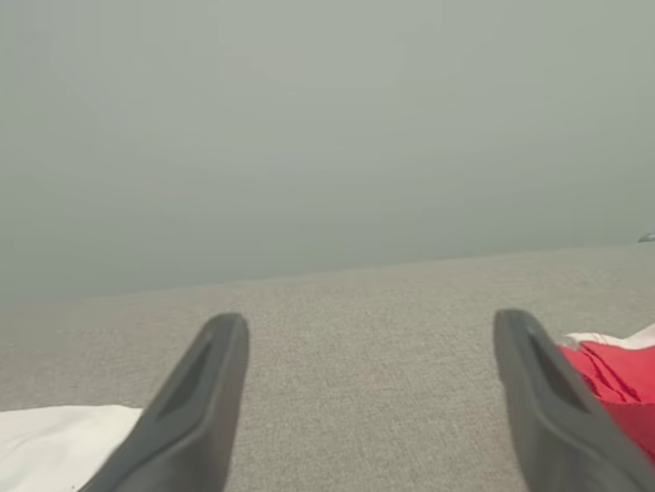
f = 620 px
Estimate the true distance between pixel (x=44, y=72) and pixel (x=204, y=250).
(1) 249 mm
(2) 2073 mm
(3) 505 mm
(4) 1023 mm
Answer: 1
Please report the distance between the lens and pixel (x=518, y=217).
(1) 511 mm
(2) 1244 mm
(3) 327 mm
(4) 797 mm
Answer: 4
which one closer to camera, pixel (x=564, y=209) or pixel (x=18, y=417)?
(1) pixel (x=564, y=209)
(2) pixel (x=18, y=417)
Answer: 2
